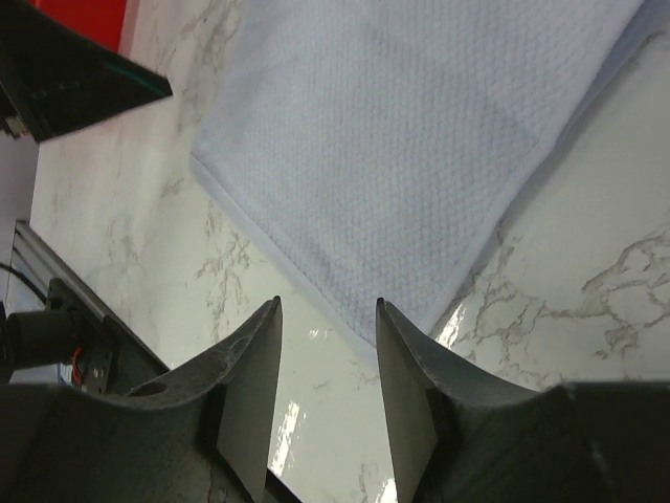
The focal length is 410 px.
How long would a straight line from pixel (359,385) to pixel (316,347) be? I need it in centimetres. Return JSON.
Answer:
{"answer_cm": 3.7}
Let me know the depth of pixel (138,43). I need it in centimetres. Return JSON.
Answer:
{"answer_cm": 41.3}
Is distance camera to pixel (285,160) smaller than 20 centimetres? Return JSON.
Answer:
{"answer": false}
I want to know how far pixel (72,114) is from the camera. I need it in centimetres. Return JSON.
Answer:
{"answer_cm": 23.6}
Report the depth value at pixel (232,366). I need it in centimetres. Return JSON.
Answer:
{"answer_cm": 8.7}
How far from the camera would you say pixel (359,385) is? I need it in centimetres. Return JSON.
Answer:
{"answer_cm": 23.6}
